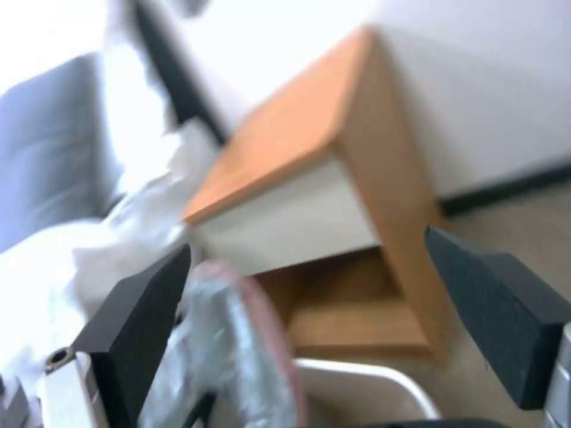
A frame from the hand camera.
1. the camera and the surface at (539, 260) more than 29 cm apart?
yes
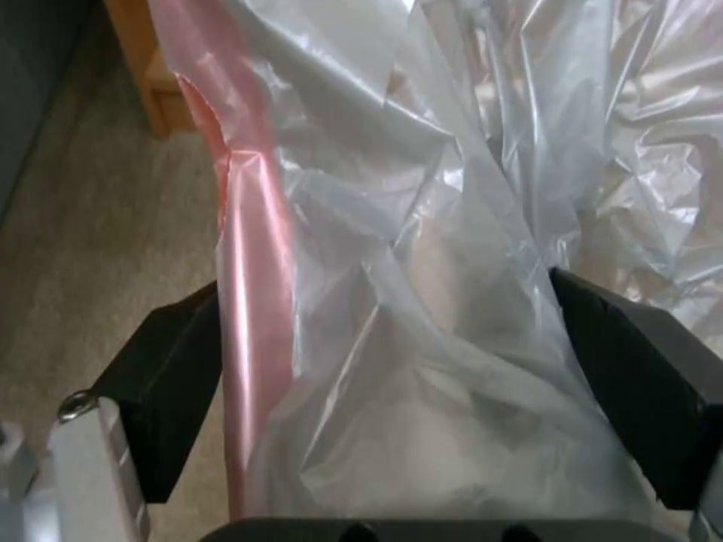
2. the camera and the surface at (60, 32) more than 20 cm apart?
yes
